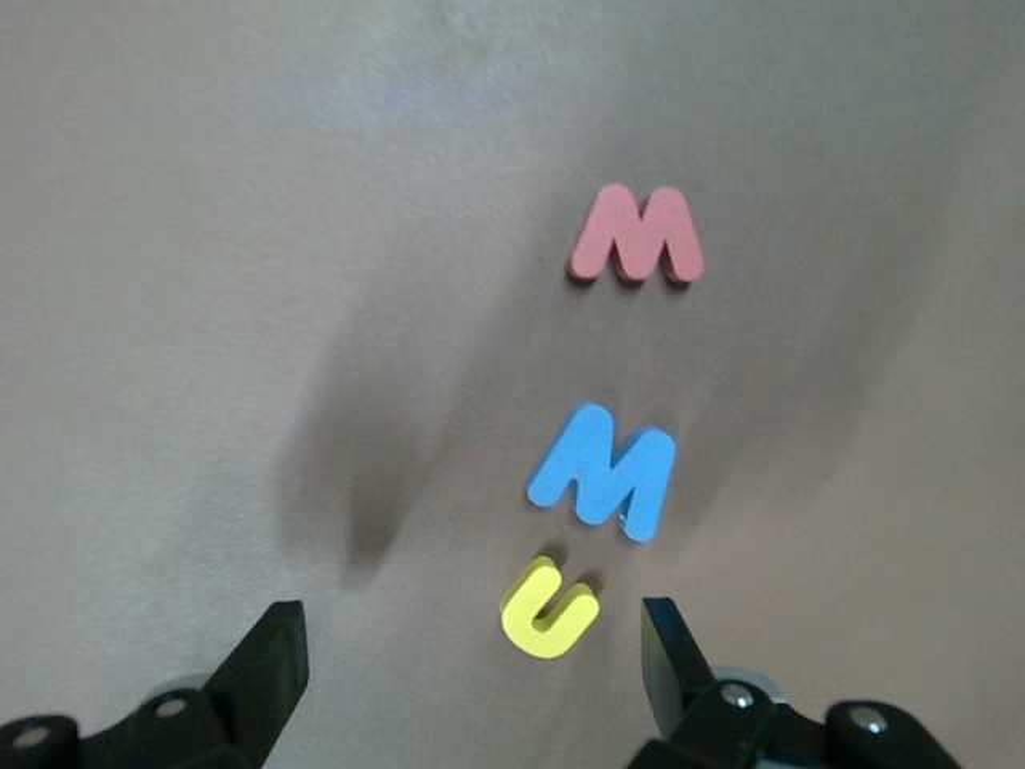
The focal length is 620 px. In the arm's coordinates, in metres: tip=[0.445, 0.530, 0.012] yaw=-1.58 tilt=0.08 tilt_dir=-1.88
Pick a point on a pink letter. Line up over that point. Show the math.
Pink letter: at (638, 236)
Where the gripper would land: (474, 583)
Gap right in the image ≈ 0.045 m
Gap up in the image ≈ 0.098 m
Image right, in the arm's axes = (cos(yaw), sin(yaw)) = (cos(-1.58), sin(-1.58)) = (-0.009, -1.000)
Image up, in the arm's axes = (-sin(yaw), cos(yaw)) = (1.000, -0.009)
Move = gap right * image right + gap up * image up = 0.045 * (-0.009, -1.000) + 0.098 * (1.000, -0.009) = (0.098, -0.046) m
Target = tip + move = (0.445, 0.530) + (0.098, -0.046) = (0.543, 0.484) m
Length of the move = sqrt(0.098^2 + (-0.046)^2) = 0.108 m
Already lined up (within 0.02 m)? 0.108 >= 0.02, so no
